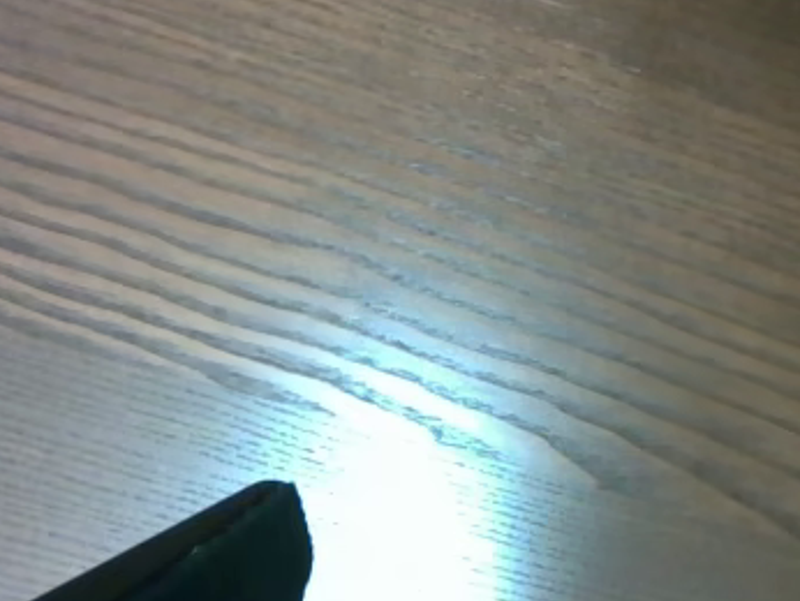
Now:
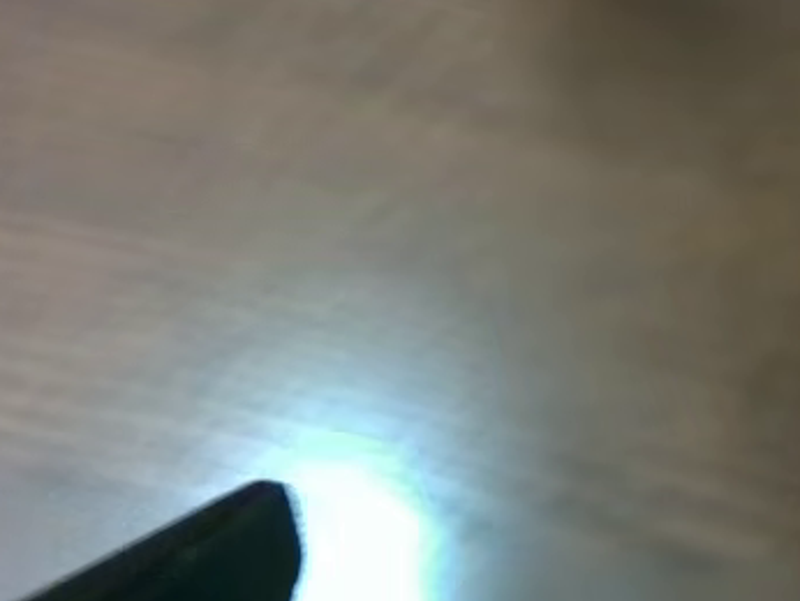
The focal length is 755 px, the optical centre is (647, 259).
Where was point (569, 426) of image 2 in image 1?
[706, 393]
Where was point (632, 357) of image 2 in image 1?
[778, 330]
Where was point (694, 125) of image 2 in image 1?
out of view
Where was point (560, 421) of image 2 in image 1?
[698, 387]
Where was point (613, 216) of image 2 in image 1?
[778, 183]
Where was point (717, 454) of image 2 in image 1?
out of view
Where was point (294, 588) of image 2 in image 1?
on the gripper
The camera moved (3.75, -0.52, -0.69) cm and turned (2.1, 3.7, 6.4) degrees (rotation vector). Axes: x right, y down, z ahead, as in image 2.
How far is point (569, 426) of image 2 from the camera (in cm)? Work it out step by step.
Same point in image 1: (706, 393)
Lens distortion: small
Without the rotation = (706, 393) rotated by (-2.1, -3.7, -6.4) degrees = (674, 416)
Parallax in x = 674 − 569 = 105 px
Pixels from centre = 674 − 647 = 27 px
Depth = (focal length × move right − pixels from centre × move ahead) ÷ parallax = (755 × 3.75 − 27 × (-0.69)) ÷ 105 = (2831.25 − (-18.63)) ÷ 105 = 2849.88 ÷ 105 = 27.1 cm
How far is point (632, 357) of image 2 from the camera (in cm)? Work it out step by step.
Same point in image 1: (778, 330)
Lens distortion: small
Without the rotation = (778, 330) rotated by (-2.1, -3.7, -6.4) degrees = (737, 345)
Parallax in x = 737 − 632 = 105 px
Pixels from centre = 737 − 647 = 90 px
Depth = (focal length × move right − pixels from centre × move ahead) ÷ parallax = (755 × 3.75 − 90 × (-0.69)) ÷ 105 = (2831.25 − (-62.1)) ÷ 105 = 2893.35 ÷ 105 = 27.6 cm
